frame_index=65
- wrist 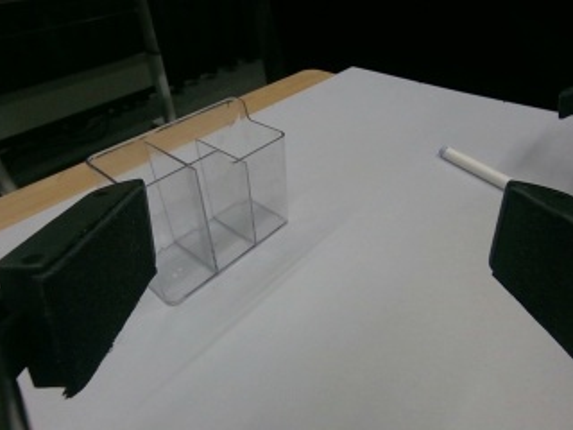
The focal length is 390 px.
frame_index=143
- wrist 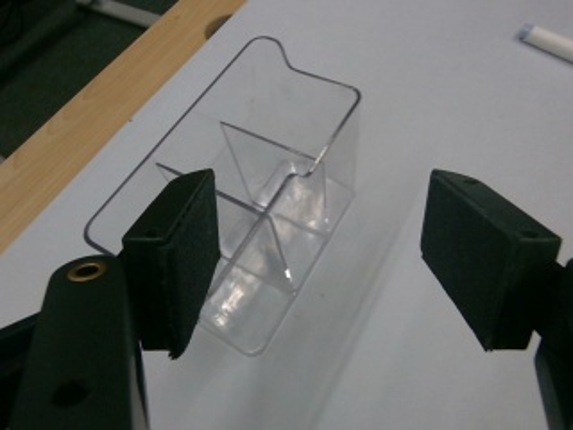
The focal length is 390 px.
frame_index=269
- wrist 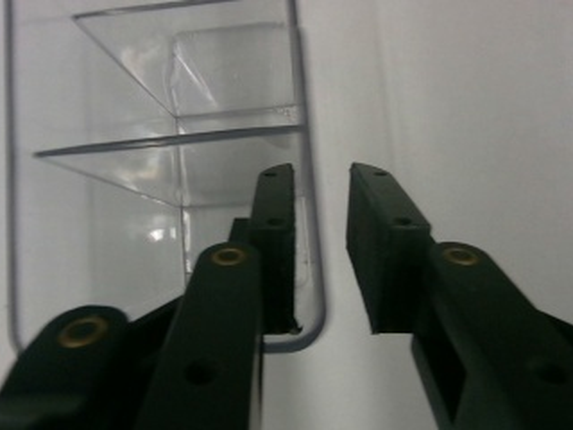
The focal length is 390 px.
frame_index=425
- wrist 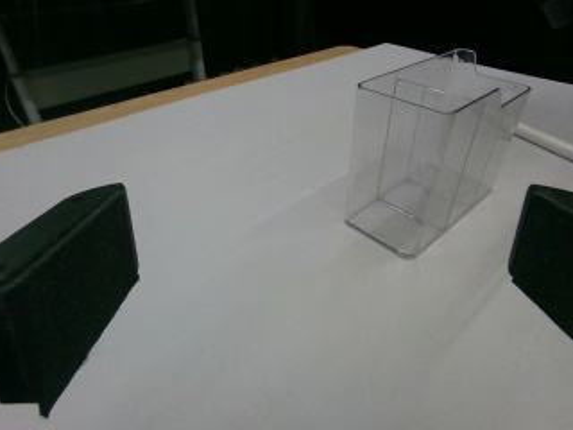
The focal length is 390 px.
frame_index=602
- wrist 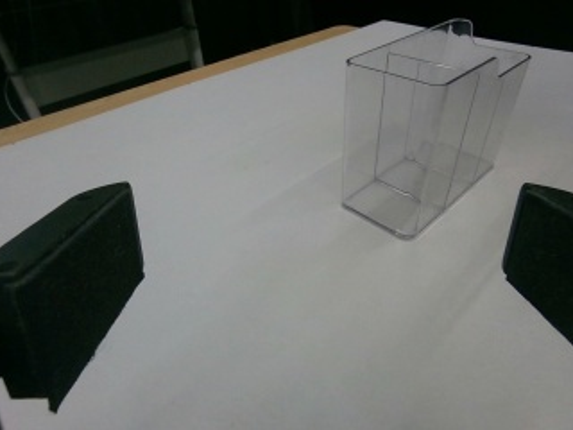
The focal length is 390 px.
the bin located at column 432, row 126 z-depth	8.0 in.
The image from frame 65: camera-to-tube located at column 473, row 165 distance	15.3 in.
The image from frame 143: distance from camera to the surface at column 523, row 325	3.1 in.
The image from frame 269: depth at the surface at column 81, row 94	7.4 in.
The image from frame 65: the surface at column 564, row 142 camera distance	16.9 in.
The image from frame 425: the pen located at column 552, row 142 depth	14.5 in.
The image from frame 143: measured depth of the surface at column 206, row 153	7.9 in.
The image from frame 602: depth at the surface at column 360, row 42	23.4 in.
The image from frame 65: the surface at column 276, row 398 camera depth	8.9 in.
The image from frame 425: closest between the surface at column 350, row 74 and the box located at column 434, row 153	The box located at column 434, row 153.
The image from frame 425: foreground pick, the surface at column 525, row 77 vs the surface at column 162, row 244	The surface at column 162, row 244.
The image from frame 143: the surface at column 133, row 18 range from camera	62.3 in.
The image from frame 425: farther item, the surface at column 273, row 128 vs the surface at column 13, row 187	The surface at column 273, row 128.
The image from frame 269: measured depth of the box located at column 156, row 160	7.3 in.
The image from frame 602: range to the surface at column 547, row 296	2.9 in.
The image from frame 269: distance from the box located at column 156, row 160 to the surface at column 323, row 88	3.4 in.
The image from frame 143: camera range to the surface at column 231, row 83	7.8 in.
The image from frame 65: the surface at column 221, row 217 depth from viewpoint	11.2 in.
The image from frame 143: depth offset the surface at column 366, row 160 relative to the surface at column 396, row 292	1.9 in.
